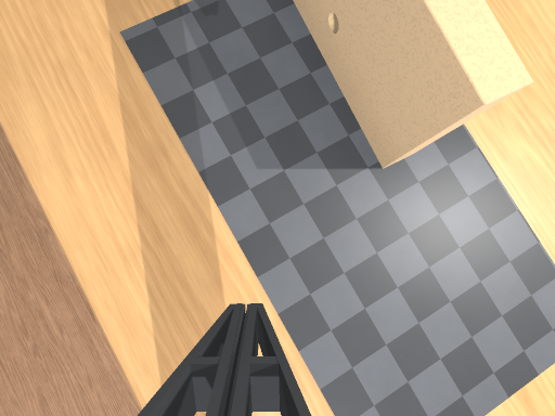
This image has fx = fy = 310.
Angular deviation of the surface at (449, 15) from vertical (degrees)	90
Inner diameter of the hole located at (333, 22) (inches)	0.5
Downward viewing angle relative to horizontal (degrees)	81
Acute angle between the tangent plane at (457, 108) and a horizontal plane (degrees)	90
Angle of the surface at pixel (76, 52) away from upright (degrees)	90
